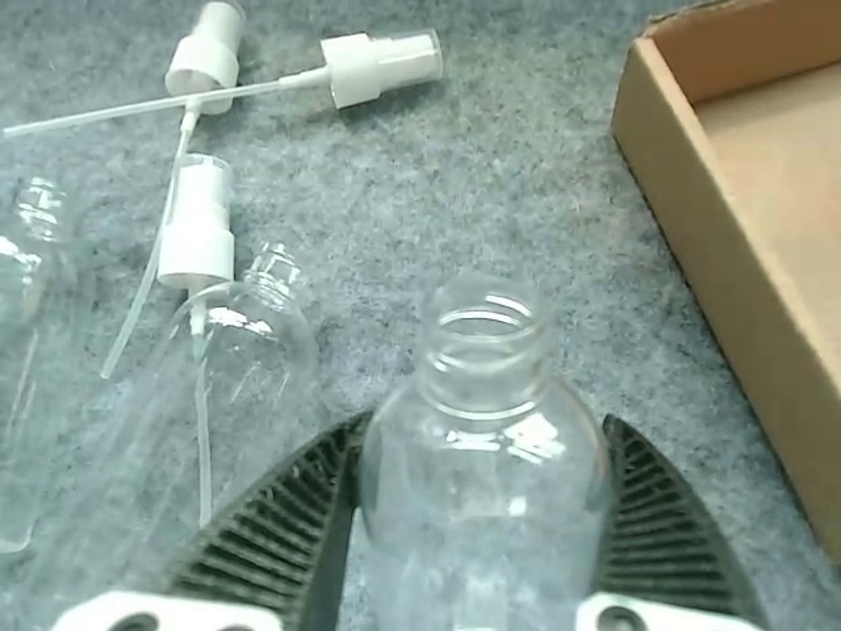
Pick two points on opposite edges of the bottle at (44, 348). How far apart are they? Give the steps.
True size ≈ 10.0 cm
Opposite edges: (44, 180), (44, 500)
Size in pixels = 500 - 180 = 320 px
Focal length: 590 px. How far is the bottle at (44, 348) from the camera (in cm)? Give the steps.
Distance from the camera = focal length * true size / size in pixels = 590 * 10.0 / 320 = 18.4 cm
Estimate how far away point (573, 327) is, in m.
0.186
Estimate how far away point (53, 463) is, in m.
0.181
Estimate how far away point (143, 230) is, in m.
0.209
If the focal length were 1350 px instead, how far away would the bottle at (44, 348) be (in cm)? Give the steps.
Distance from the camera = focal length * true size / size in pixels = 1350 * 10.0 / 320 = 42.2 cm
